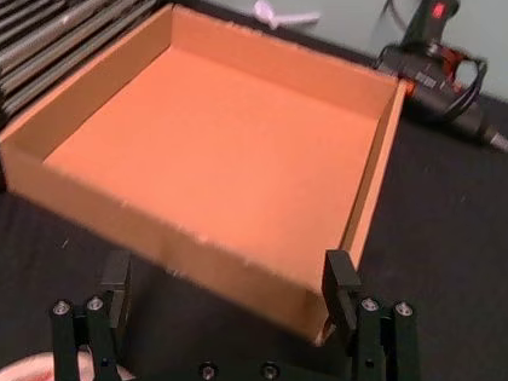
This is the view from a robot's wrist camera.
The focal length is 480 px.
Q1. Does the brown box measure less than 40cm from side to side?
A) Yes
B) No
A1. A) Yes

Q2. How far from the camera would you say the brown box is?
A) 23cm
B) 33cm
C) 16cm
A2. B) 33cm

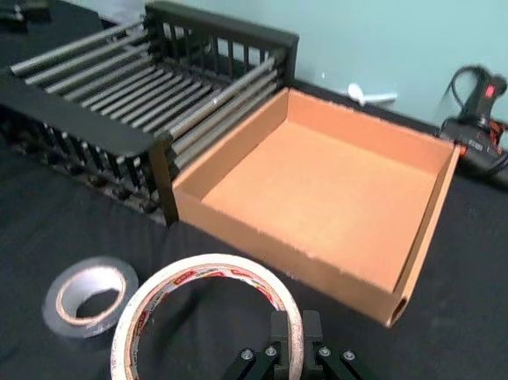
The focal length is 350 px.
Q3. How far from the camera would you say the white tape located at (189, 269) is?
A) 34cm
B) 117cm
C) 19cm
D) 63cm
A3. C) 19cm

